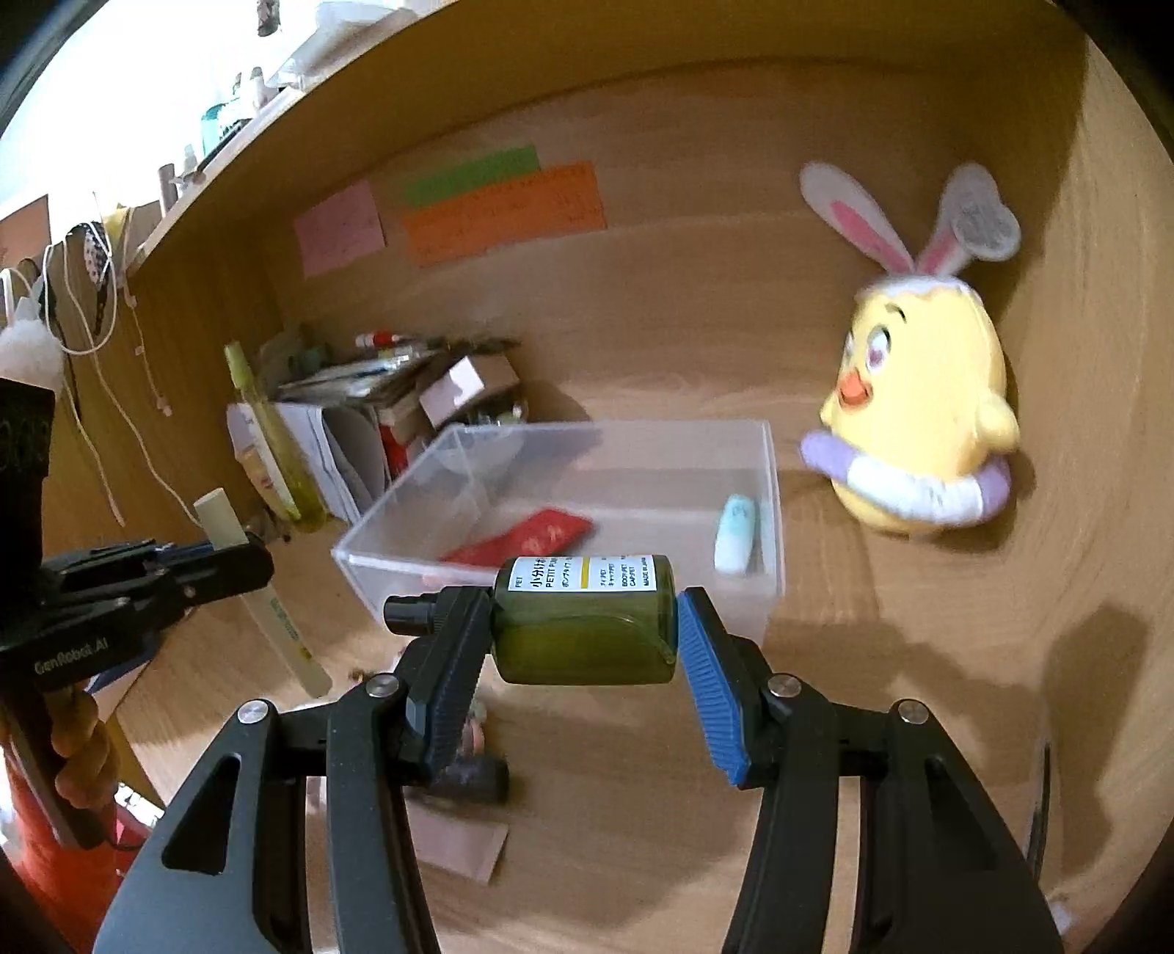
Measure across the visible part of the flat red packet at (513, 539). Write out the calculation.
Real size: about 11.1 cm
Endpoints: (448, 554), (592, 522)
Size in pixels = sqrt((592 - 448)^2 + (554 - 522)^2) = 148 px
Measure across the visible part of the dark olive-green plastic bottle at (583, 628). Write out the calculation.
Real size: about 3.8 cm
Endpoints: (582, 556), (584, 686)
Size in pixels = sqrt((584 - 582)^2 + (686 - 556)^2) = 130 px
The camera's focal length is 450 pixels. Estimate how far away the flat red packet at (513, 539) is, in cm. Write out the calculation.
Distance from the camera = focal length * real size / size in pixels = 450 * 11.1 / 148 = 33.8 cm
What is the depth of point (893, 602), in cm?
22.8
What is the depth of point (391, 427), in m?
0.41
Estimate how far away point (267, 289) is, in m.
0.47
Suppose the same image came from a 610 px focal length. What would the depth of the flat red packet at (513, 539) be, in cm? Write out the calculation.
Distance from the camera = focal length * real size / size in pixels = 610 * 11.1 / 148 = 45.8 cm
